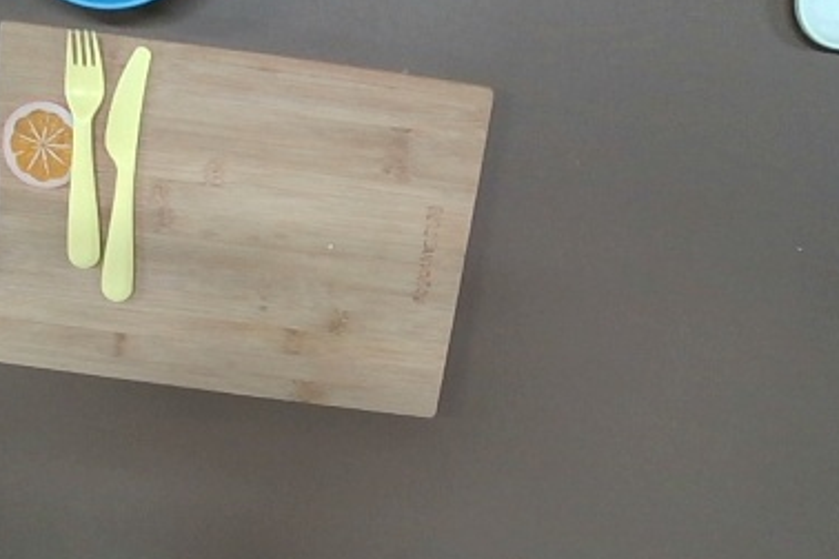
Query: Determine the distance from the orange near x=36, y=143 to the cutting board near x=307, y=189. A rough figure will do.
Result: 185 millimeters
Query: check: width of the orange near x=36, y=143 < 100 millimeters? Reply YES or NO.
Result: YES
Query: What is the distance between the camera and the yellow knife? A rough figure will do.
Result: 574 millimeters
